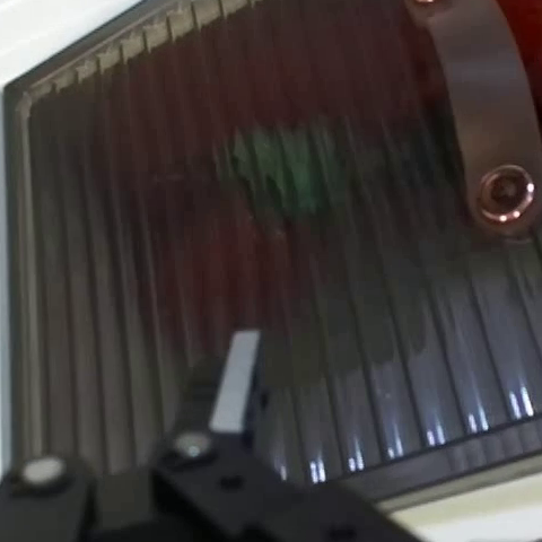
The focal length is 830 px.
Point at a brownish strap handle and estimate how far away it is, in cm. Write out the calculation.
Location: (451, 3)
Edge pixels: (451, 102), (525, 80)
Size in the image = √((525 - 451)² + (102 - 80)²) = 77 px
Real size ≈ 2.2 cm
Depth = focal length × real size / size in the image = 830 × 2.2 / 77 = 23.7 cm
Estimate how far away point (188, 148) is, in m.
0.303
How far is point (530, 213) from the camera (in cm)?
22.8
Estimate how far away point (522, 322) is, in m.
0.231
